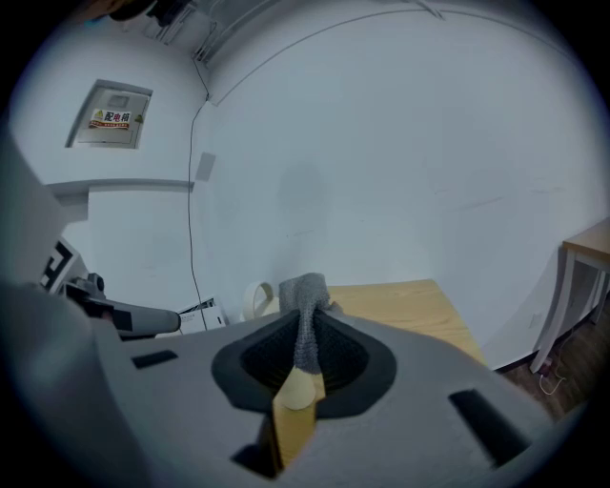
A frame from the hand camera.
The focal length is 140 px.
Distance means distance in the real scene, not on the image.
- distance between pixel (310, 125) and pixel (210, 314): 1.124 m
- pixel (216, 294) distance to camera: 0.921 m
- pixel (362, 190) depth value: 0.465 m
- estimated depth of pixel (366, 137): 0.423 m
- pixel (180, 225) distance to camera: 0.753 m
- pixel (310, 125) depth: 0.504 m
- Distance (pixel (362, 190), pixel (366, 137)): 0.195 m
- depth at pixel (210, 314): 0.720 m
